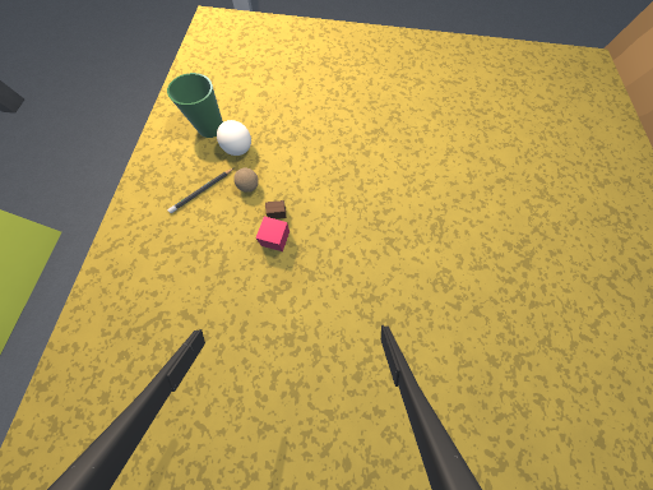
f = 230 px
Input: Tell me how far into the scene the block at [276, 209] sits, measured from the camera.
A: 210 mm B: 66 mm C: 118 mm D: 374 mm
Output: D
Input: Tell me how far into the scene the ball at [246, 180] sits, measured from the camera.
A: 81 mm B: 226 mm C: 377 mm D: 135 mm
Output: C
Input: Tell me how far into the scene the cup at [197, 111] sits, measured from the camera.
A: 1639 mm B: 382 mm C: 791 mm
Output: B
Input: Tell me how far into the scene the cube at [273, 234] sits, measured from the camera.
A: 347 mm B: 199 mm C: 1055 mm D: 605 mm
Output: A
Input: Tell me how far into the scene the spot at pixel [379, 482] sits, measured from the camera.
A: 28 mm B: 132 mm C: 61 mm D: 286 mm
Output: D
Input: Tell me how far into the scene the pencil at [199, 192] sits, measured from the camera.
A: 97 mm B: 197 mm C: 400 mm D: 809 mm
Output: C
